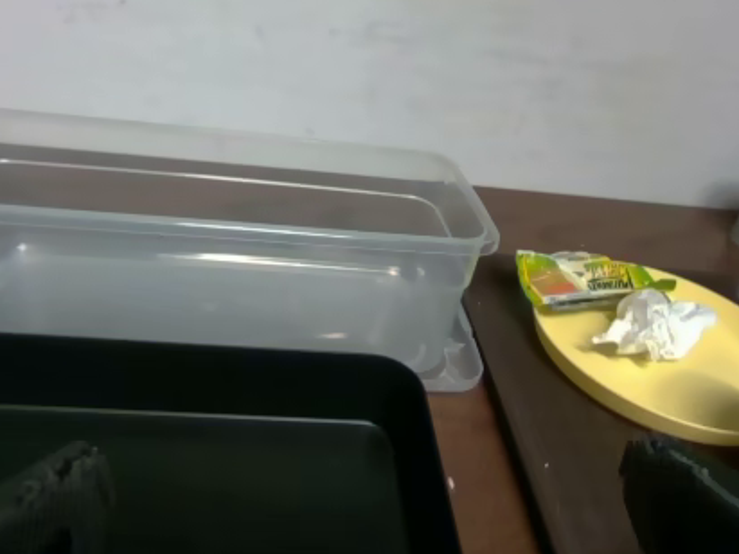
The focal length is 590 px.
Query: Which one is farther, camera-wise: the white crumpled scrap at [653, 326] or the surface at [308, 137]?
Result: surface at [308, 137]
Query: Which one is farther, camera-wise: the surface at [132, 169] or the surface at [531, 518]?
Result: surface at [132, 169]
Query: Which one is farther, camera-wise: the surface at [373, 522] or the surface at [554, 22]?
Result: surface at [554, 22]
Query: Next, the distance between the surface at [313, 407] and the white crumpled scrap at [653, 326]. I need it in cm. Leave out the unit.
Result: 24.2
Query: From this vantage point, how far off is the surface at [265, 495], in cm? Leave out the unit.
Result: 27.8
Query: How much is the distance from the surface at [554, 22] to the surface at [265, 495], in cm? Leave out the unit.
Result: 51.1
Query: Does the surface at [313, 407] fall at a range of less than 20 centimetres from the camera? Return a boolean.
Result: false
